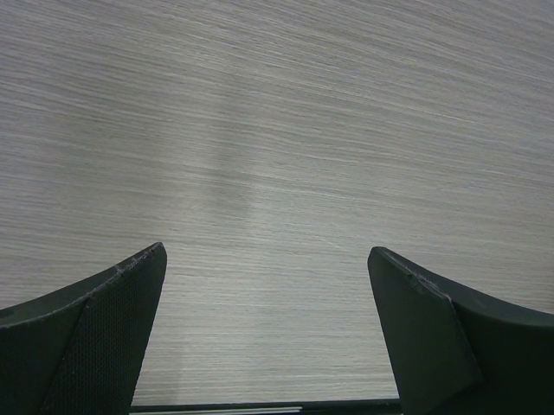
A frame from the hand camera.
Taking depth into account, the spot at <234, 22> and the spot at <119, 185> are 7.0 in apart.
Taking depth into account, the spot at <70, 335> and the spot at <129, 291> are 1.3 in apart.
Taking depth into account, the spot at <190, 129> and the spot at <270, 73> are 3.6 in apart.
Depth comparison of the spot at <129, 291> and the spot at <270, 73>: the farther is the spot at <270, 73>.
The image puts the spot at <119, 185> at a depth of 11.6 in.
